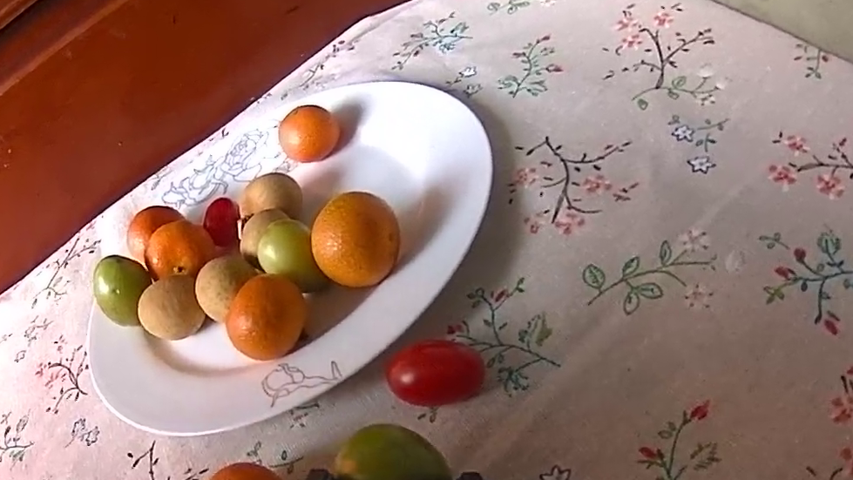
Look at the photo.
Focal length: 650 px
Operator: To be centred horizontally in the shot, must the dark wooden cabinet at pixel column 192, row 2 move to the right or to the left?
Robot: right
Operator: In comparison with the dark wooden cabinet at pixel column 192, row 2, is the white plate at pixel column 444, row 158 positioned left or right in the photo?
Robot: right
Operator: Considering only the image's vertical axis, to reach the dark wooden cabinet at pixel column 192, row 2, which way does the white plate at pixel column 444, row 158 need to move?
Robot: up
Operator: On the image's horizontal axis, does the dark wooden cabinet at pixel column 192, row 2 fall left or right of the red tomato at pixel column 433, row 372?
Robot: left
Operator: I'm curious, is the red tomato at pixel column 433, row 372 wider than 10 mm?
Robot: yes
